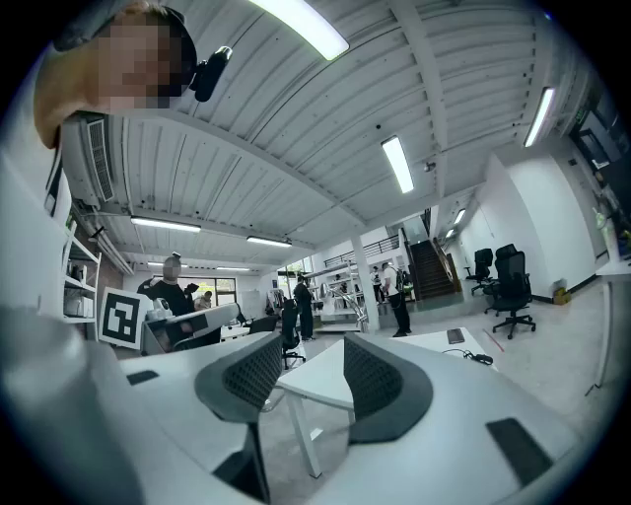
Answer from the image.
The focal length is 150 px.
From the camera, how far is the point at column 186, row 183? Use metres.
about 1.742 metres

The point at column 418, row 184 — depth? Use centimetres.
about 261.0 centimetres

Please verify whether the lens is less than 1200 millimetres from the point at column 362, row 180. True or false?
false

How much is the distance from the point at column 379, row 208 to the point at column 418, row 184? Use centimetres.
about 107.4 centimetres

